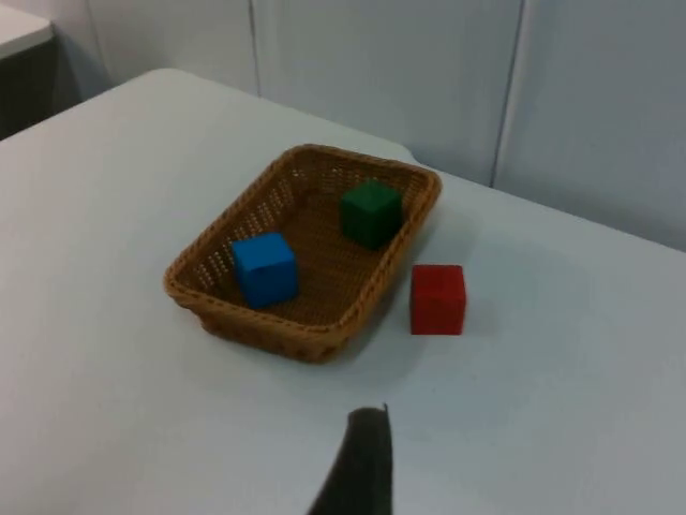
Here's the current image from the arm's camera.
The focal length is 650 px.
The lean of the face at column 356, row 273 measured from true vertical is 89°.
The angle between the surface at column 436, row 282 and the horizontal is 1°.
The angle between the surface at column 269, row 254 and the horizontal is 1°.
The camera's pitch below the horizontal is 40°.
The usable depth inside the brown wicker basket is 5.6 centimetres.
